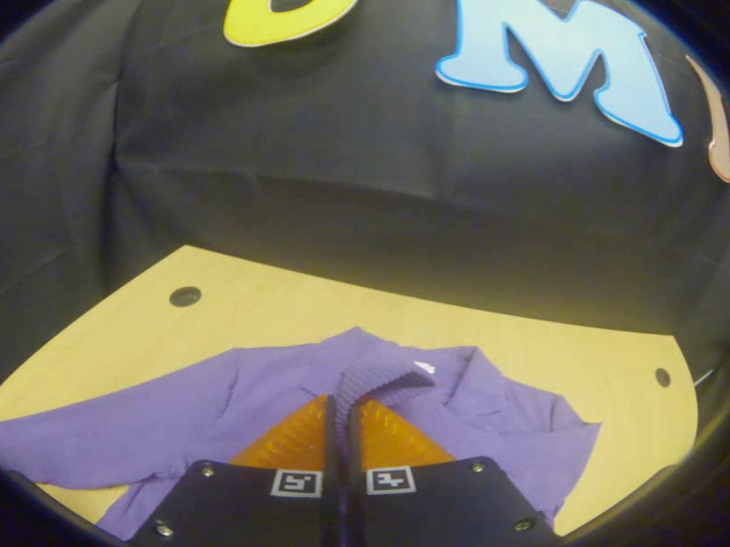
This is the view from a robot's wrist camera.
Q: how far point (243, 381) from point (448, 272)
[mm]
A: 330 mm
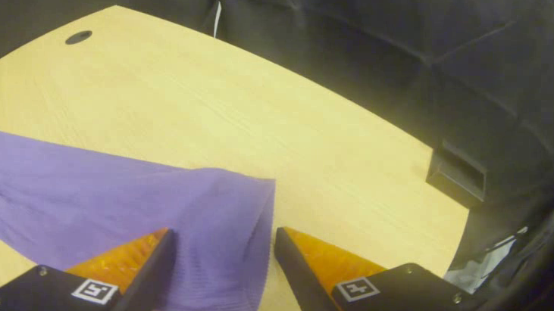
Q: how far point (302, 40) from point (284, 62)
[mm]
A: 84 mm
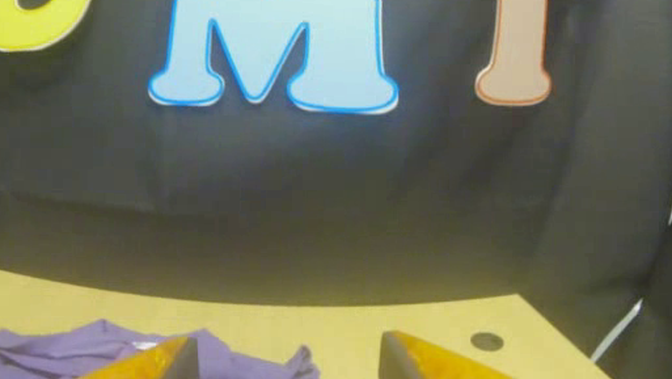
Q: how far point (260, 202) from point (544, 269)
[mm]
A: 531 mm
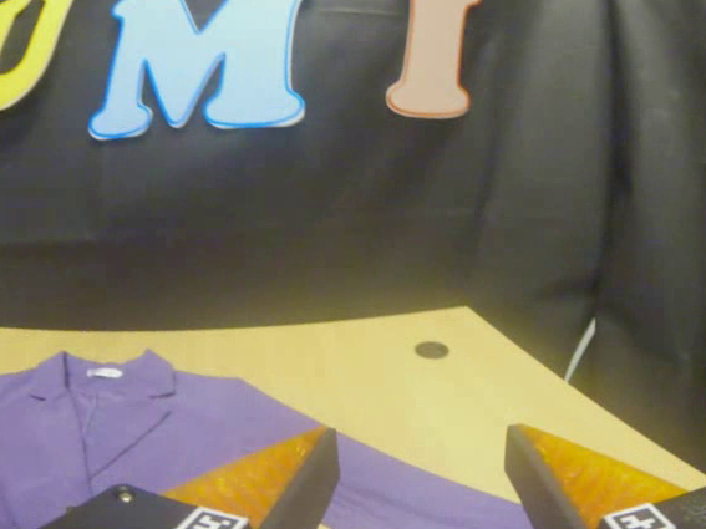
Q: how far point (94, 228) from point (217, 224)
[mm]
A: 228 mm
